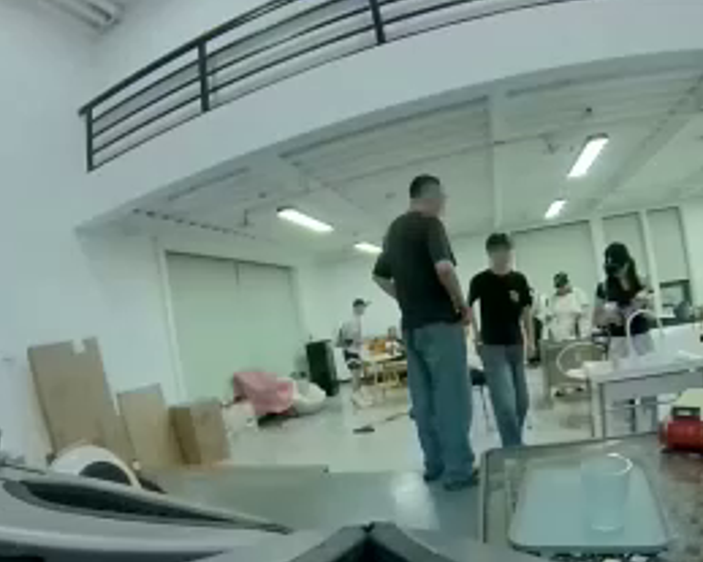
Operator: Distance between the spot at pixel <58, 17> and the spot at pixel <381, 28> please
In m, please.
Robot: 3.6
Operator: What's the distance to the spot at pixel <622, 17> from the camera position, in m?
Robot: 2.1
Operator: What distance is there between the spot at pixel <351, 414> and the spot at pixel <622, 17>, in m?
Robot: 5.2
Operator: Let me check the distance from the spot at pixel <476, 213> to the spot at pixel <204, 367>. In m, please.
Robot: 4.2
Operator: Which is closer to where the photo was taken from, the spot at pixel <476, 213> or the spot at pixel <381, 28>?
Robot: spot at pixel <381, 28>
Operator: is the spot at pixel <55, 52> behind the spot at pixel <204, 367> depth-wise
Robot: No.
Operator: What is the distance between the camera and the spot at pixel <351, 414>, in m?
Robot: 5.5
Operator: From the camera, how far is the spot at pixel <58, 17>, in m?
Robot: 3.5
